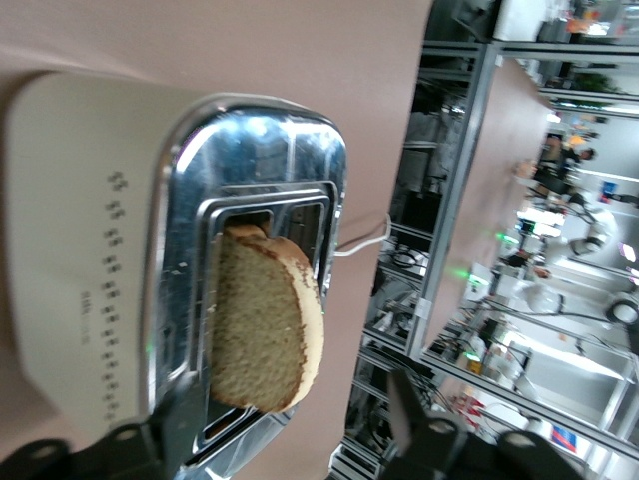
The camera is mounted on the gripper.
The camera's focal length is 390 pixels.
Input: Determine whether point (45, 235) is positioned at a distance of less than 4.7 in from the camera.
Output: nope
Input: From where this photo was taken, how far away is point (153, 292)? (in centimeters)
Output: 16.7 cm.
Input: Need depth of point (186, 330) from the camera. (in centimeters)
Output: It's 18.6 cm away.
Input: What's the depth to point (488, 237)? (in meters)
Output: Estimated at 2.133 m.
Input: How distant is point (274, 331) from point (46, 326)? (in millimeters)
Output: Roughly 157 mm.
